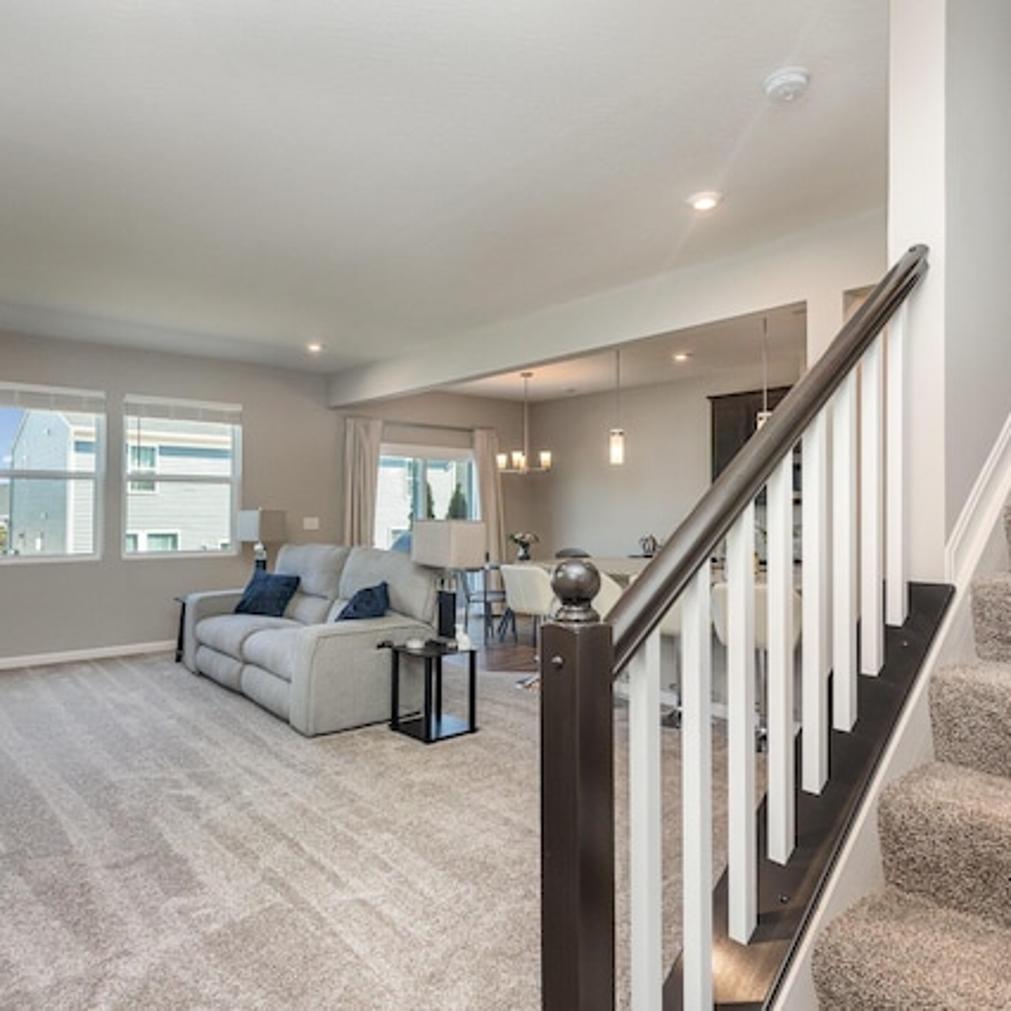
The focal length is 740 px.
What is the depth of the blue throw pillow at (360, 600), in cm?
444.1
